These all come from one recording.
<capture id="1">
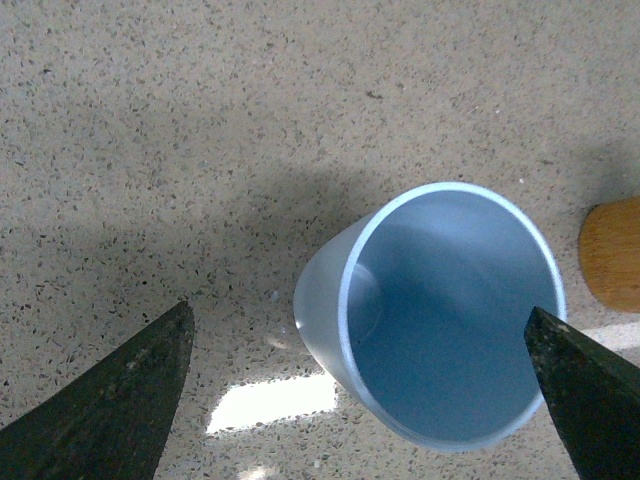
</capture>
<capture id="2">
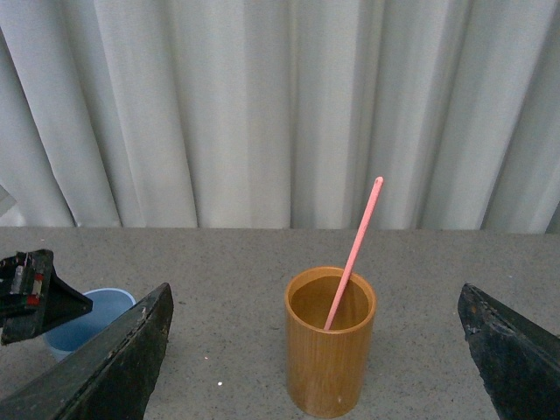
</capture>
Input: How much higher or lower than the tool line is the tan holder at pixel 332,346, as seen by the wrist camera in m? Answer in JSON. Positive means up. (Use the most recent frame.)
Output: {"up_m": -0.164}
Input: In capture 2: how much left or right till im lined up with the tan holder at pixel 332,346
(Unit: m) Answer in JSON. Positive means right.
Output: {"right_m": 0.034}
